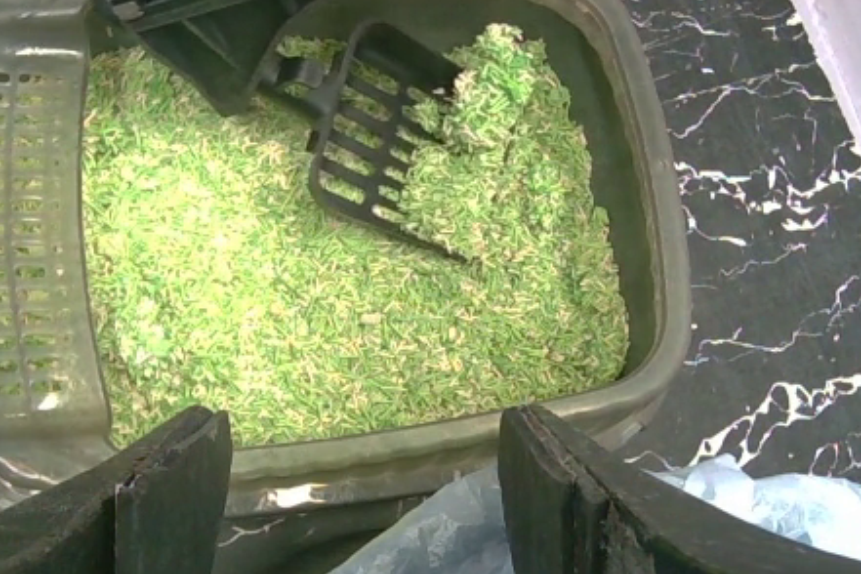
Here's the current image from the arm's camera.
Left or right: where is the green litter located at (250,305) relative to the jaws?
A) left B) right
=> A
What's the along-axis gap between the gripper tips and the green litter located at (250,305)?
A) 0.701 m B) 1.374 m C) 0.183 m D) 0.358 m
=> C
